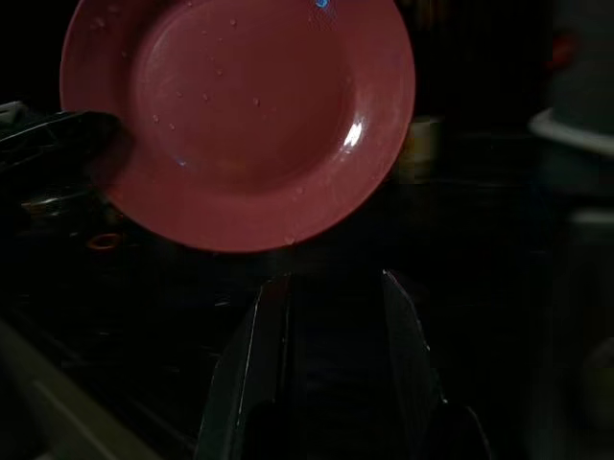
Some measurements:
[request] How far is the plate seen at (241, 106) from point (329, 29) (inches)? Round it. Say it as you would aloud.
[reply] Three inches.
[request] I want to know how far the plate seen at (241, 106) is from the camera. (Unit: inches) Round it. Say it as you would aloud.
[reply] Ten inches.
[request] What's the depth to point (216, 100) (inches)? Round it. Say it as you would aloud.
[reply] Ten inches.
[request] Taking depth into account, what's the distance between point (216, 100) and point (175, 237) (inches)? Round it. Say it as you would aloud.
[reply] Four inches.
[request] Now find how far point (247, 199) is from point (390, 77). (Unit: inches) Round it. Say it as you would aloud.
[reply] Five inches.
